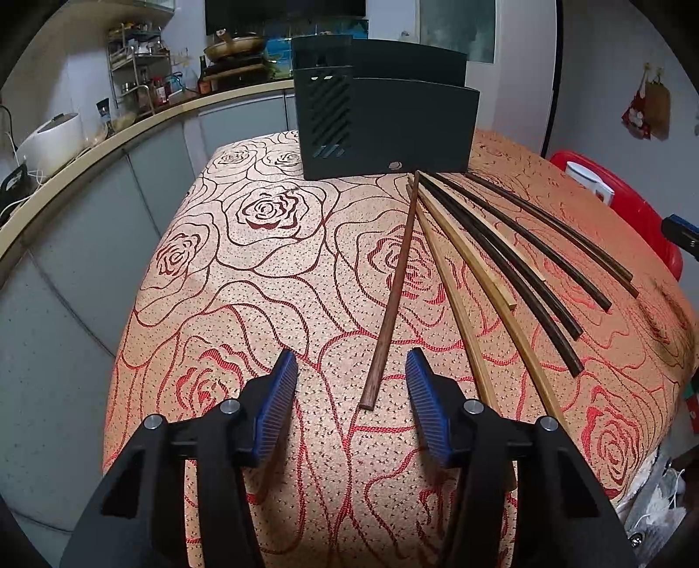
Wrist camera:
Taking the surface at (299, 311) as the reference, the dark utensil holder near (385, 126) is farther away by 9.3 centimeters.
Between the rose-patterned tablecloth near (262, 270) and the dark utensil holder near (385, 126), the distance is 19.8 centimeters.
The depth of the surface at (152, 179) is 63.6 centimeters.
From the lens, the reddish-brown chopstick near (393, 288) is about 15.9 centimeters away.
